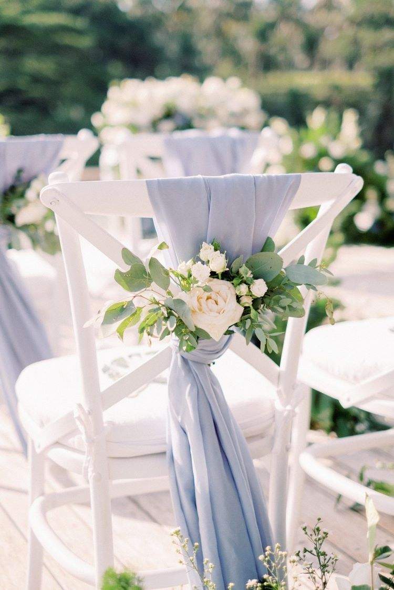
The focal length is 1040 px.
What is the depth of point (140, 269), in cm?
134.2
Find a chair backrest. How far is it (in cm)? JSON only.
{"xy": [140, 204], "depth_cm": 136.4}
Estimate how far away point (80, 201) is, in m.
1.34
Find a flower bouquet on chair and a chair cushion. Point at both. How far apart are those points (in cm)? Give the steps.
Flower bouquet on chair: pixel (210, 296), depth: about 134.8 cm
Chair cushion: pixel (140, 407), depth: about 151.3 cm
Gap in the image plane: about 19.1 cm
Depth gap = 151.3 - 134.8 = 16.5 cm
Distance = sqrt(gap in the image plane^2 + depth gap^2) = sqrt(19.1^2 + 16.5^2) = 25.2 cm
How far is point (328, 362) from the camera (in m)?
1.67
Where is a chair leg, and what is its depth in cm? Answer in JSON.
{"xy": [297, 468], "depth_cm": 184.1}
